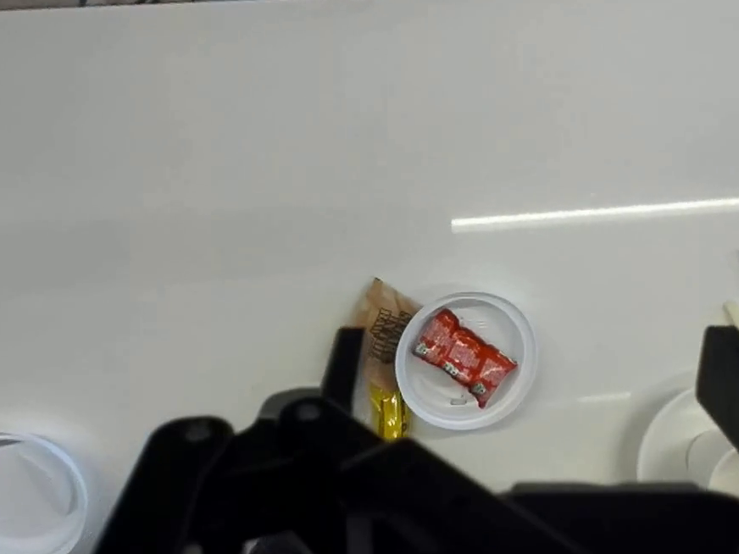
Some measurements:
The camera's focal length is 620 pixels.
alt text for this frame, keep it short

Gripper above packets and white dishes

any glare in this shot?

Yes, a bright streak on the surface

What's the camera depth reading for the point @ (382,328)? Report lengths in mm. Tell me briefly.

390 mm.

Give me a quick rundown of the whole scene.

A glossy white surface is seen from above, with dark gripper parts blurred along the bottom. Near the middle, a round white dish holds red packets, with brown and yellow packaging beside it. More white round items are cut off at the left and right edges.

